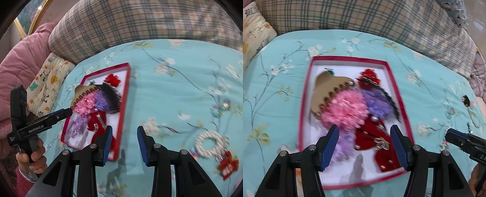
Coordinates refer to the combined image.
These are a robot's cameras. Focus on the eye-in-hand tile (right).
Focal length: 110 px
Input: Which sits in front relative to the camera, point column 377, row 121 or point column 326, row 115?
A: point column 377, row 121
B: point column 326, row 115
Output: B
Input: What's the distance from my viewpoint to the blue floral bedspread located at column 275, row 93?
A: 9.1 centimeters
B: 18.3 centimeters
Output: B
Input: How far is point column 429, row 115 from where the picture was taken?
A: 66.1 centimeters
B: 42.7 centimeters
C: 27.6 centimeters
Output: C
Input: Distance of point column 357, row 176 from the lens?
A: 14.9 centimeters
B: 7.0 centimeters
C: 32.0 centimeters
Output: A
